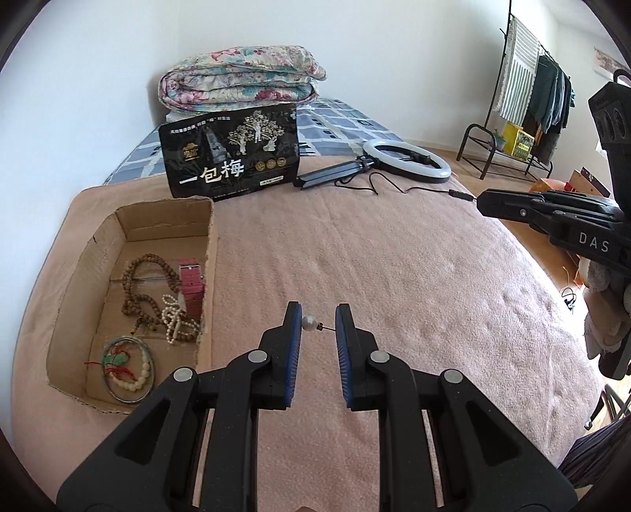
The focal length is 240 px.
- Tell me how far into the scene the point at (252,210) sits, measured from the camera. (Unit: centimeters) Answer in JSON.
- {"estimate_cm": 37.8}
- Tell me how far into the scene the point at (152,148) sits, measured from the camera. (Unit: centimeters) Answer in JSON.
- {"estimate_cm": 62.3}
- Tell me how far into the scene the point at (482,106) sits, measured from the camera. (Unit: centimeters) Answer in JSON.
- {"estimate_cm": 157.6}
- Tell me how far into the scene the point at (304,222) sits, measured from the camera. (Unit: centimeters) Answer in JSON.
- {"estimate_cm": 36.6}
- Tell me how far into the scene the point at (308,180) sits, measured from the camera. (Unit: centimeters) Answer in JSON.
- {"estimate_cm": 42.5}
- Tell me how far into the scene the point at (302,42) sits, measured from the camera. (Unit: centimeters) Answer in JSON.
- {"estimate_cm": 110.4}
